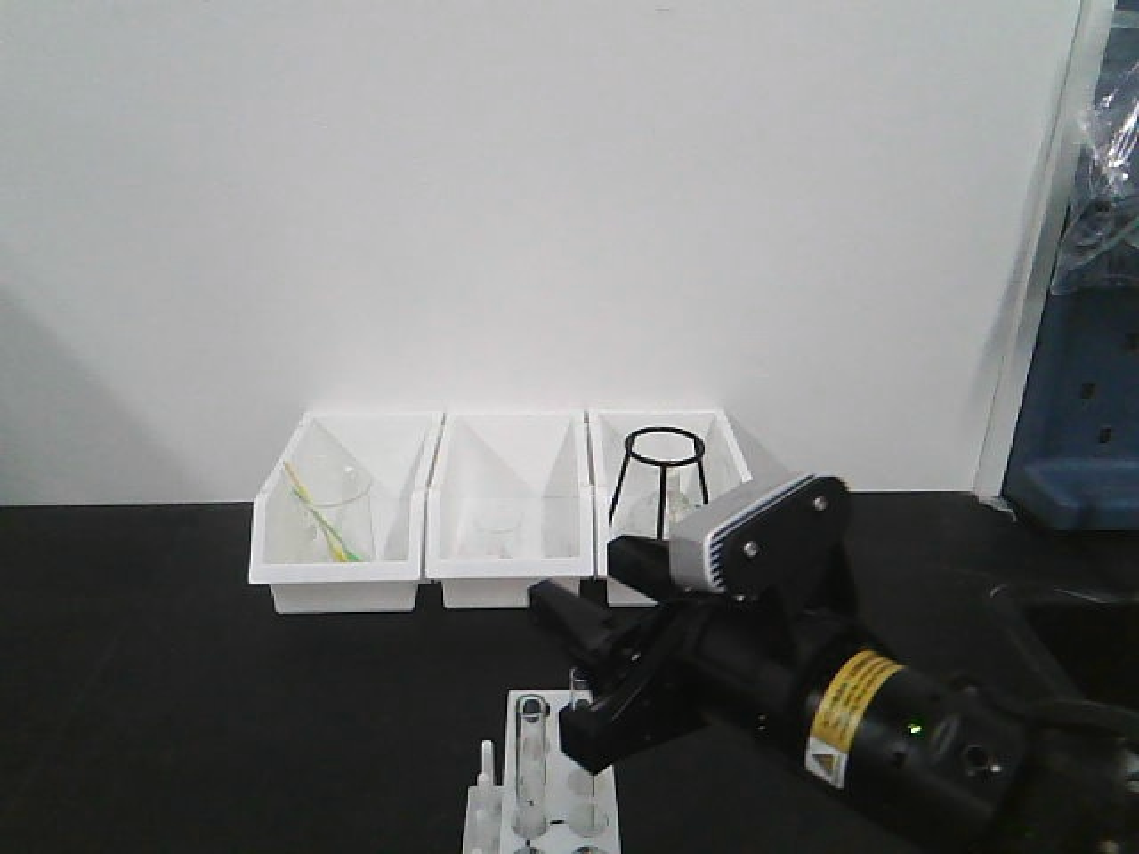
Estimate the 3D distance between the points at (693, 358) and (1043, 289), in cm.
37.4
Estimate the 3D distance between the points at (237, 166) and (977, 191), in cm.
75.5
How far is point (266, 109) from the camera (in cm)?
85.6
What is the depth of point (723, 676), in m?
0.35
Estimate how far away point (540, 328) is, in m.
0.95
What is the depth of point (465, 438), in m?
0.98
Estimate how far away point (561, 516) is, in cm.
99.0
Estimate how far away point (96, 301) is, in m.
0.93
